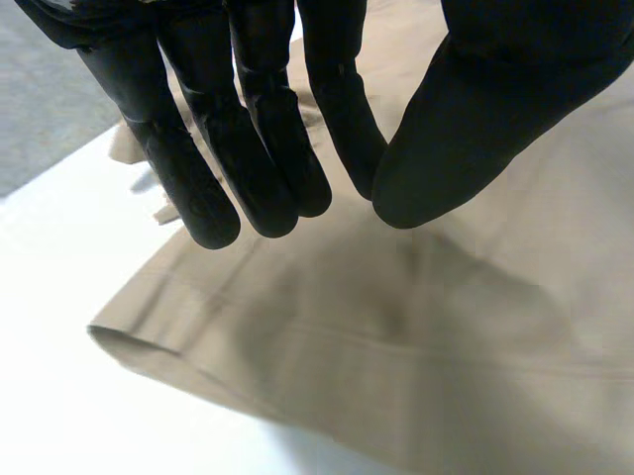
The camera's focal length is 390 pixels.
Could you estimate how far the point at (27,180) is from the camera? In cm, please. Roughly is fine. About 64 centimetres.
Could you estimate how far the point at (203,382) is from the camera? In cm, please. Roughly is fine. About 17 centimetres.
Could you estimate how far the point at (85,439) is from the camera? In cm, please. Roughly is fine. About 17 centimetres.
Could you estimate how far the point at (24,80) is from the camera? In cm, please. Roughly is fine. About 60 centimetres.
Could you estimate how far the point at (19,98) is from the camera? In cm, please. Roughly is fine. About 61 centimetres.
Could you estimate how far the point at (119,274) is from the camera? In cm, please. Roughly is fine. About 27 centimetres.
